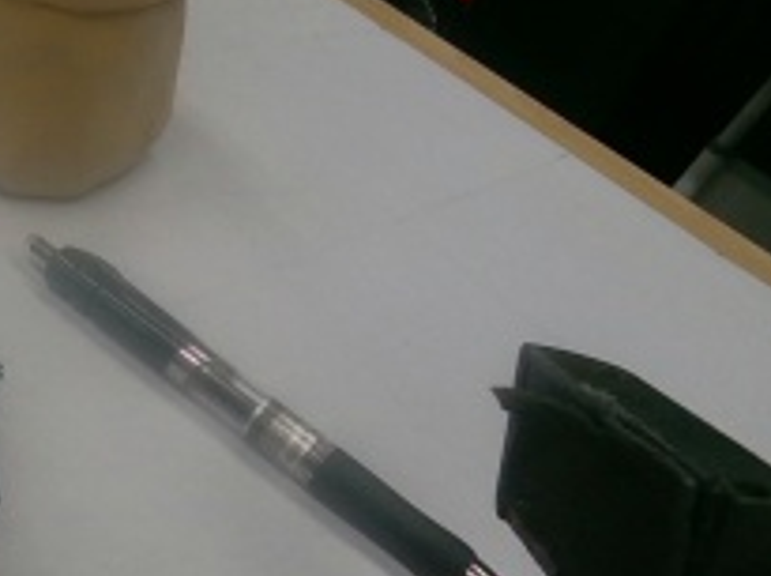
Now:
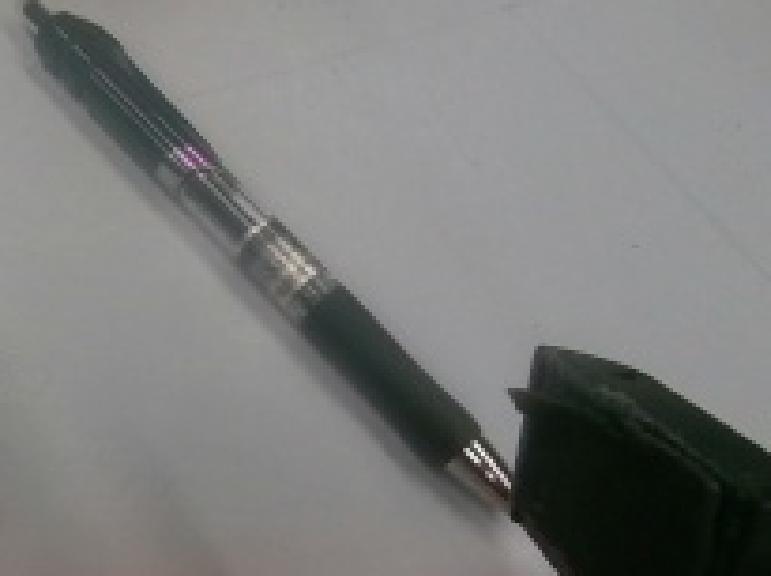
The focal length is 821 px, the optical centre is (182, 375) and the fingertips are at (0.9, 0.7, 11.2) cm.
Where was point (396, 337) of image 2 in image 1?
[384, 488]
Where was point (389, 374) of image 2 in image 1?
[390, 515]
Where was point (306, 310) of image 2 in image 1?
[311, 472]
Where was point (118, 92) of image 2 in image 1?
[125, 307]
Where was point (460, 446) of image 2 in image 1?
[462, 569]
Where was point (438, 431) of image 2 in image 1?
[440, 559]
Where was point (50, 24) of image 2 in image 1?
[57, 257]
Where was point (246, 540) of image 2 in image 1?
out of view
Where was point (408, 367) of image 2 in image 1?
[404, 507]
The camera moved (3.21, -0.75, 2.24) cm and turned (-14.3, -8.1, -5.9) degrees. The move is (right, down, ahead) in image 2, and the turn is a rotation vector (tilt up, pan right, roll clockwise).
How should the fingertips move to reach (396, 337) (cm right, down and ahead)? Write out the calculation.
Match in image 1: (384, 488)
Lens distortion: small
With the camera's turn undone = (384, 488) rotated by (14.3, 8.1, 5.9) degrees = (508, 310)
Parallax in x = 508 - 396 = 112 px
Pixels from centre = 508 - 182 = 326 px
Depth = (focal length * move right - pixels from centre * move ahead) / parallax = (821 * 3.21 - 326 * 2.24) / 112 = (2635.41 - 730.24) / 112 = 1905.17 / 112 = 17.0 cm
Right of the camera = (x - centre x) * depth / focal length = (396 - 182) * 17.0 / 821 = 4.4 cm
Down from the camera = (y - centre y) * depth / focal length = (337 - 375) * 17.0 / 821 = -0.8 cm
Offset = (right, down, depth) - fingertips = (4.4, -0.8, 17.0) - (0.9, 0.7, 11.2) = (3.5, -1.5, 5.8) cm
Between the fingers? no
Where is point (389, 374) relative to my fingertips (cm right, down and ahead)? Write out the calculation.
Match in image 1: (390, 515)
Lens distortion: small
With the camera's turn undone = (390, 515) rotated by (14.3, 8.1, 5.9) degrees = (510, 338)
Parallax in x = 510 - 389 = 121 px
Pixels from centre = 510 - 182 = 328 px
Depth = (focal length * move right - pixels from centre * move ahead) / parallax = (821 * 3.21 - 328 * 2.24) / 121 = (2635.41 - 734.72) / 121 = 1900.69 / 121 = 15.7 cm
Right of the camera = (x - centre x) * depth / focal length = (389 - 182) * 15.7 / 821 = 4.0 cm
Down from the camera = (y - centre y) * depth / focal length = (374 - 375) * 15.7 / 821 = 0.0 cm
Offset = (right, down, depth) - fingertips = (4.0, 0.0, 15.7) - (0.9, 0.7, 11.2) = (3.1, -0.7, 4.5) cm
Between the fingers? no
